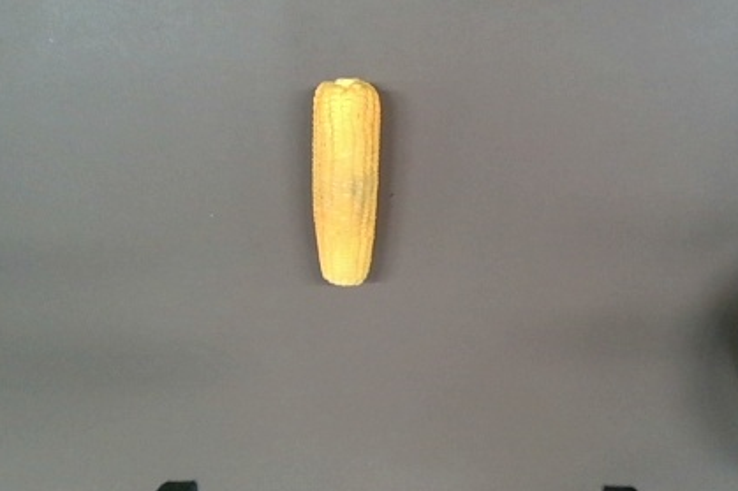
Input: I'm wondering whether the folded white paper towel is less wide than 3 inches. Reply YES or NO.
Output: I'd need a view that shows the folded white paper towel, and this one doesn't.
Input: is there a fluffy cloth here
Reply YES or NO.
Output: NO
